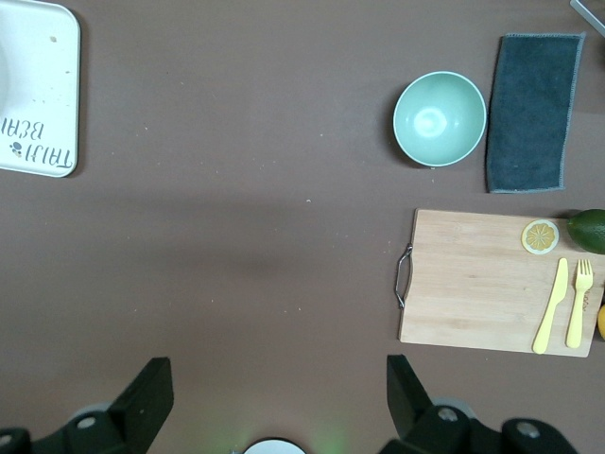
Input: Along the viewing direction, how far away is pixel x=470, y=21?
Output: Roughly 547 mm.
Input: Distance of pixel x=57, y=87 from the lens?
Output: Estimated at 594 mm.
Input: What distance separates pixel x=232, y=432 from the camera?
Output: Pixel x=232, y=432 sits about 703 mm away.
